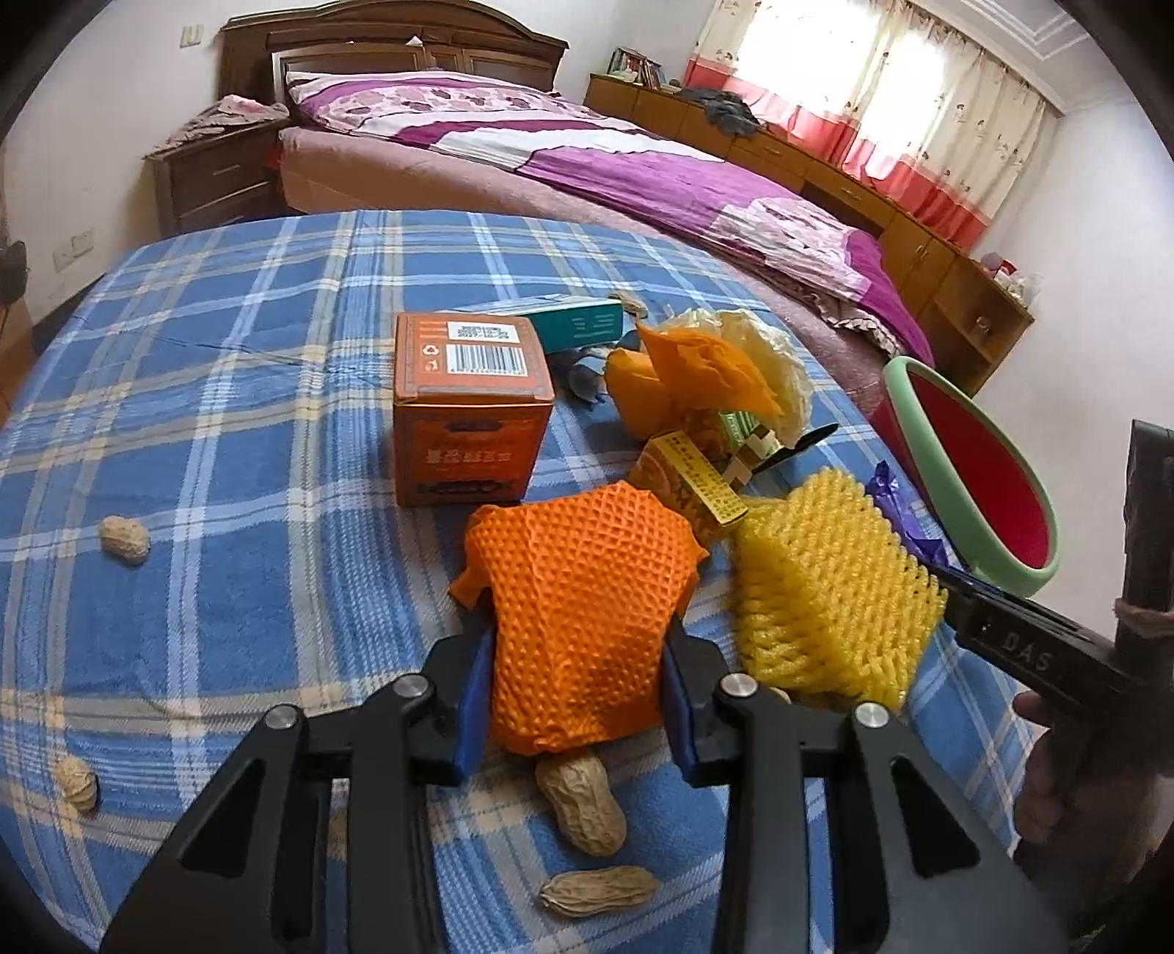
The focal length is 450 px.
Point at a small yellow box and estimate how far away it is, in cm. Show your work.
Location: (670, 468)
Opposite edges: (645, 446), (728, 529)
Size in the image = sqrt((728 - 645)**2 + (529 - 446)**2) = 117 px
Actual size ~ 4.1 cm
Depth = focal length * actual size / size in the image = 450 * 4.1 / 117 = 15.8 cm
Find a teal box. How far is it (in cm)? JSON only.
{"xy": [569, 323], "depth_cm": 18.1}
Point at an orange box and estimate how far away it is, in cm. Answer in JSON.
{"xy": [475, 392], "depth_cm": 11.5}
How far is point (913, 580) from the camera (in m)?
0.133
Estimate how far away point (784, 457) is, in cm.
20.8
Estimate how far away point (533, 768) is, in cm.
10.4
